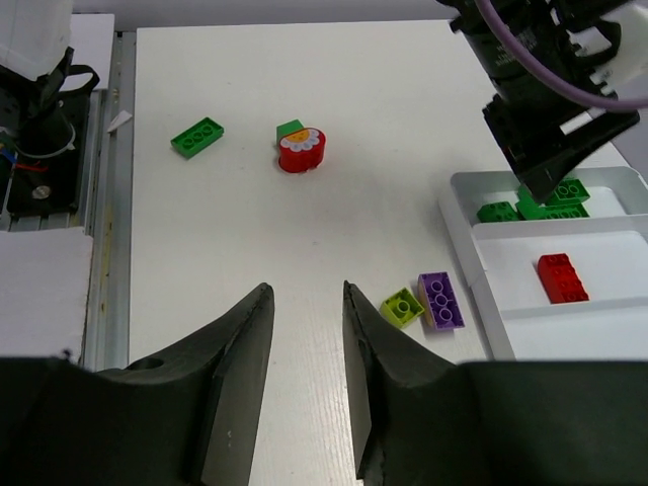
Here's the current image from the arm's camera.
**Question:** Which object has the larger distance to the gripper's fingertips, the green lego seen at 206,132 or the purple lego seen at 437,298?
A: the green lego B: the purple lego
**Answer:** A

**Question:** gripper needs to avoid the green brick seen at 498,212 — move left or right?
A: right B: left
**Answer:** B

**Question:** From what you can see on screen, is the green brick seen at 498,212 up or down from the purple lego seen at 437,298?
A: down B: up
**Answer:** B

